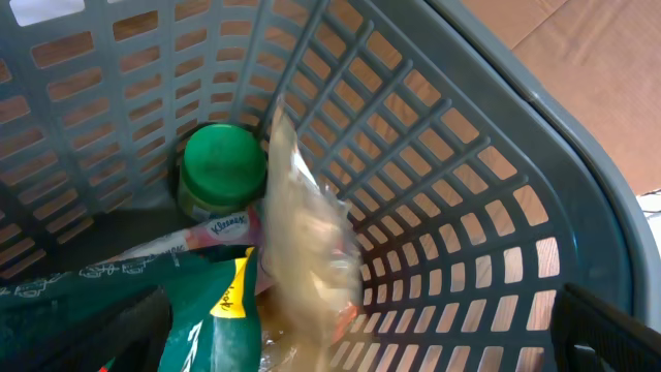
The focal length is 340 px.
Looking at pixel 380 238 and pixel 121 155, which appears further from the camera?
pixel 380 238

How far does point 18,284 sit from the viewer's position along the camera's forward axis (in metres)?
0.165

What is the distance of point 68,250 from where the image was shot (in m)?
0.262

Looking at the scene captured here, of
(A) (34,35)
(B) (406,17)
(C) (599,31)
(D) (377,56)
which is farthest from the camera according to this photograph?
(C) (599,31)

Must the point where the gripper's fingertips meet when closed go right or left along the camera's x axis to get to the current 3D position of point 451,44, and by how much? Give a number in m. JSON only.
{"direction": "right", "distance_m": 0.068}

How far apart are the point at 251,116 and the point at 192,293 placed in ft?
0.579

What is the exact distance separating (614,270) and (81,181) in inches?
12.67

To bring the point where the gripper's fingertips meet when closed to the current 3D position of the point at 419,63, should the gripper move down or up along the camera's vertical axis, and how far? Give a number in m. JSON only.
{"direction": "up", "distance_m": 0.109}

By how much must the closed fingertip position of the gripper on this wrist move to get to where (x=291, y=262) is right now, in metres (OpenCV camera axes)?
(-0.029, 0.021, 0.146)

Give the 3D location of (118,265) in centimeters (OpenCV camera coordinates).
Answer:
(-12.0, 4.4, 18.5)

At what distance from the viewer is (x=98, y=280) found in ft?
0.573

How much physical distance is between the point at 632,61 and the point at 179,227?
0.749 m

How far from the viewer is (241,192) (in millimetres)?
266

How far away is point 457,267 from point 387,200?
0.075 meters

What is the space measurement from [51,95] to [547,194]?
0.277m

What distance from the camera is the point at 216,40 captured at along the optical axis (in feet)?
0.735

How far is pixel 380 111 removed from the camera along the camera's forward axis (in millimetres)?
241

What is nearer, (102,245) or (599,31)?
(102,245)

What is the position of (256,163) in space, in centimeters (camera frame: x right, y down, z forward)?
(-6.5, -1.9, 28.2)

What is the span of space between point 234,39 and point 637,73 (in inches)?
27.29

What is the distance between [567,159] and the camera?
185 mm

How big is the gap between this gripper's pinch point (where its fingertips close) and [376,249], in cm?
23.7

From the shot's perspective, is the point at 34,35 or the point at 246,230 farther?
the point at 246,230

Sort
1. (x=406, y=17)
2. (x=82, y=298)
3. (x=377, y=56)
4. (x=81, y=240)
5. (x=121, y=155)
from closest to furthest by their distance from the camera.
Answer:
(x=82, y=298), (x=406, y=17), (x=377, y=56), (x=121, y=155), (x=81, y=240)

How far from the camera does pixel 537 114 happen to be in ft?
0.609

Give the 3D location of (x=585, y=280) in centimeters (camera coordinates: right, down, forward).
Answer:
(13.6, 5.1, 18.0)

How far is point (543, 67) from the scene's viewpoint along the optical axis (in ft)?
2.132
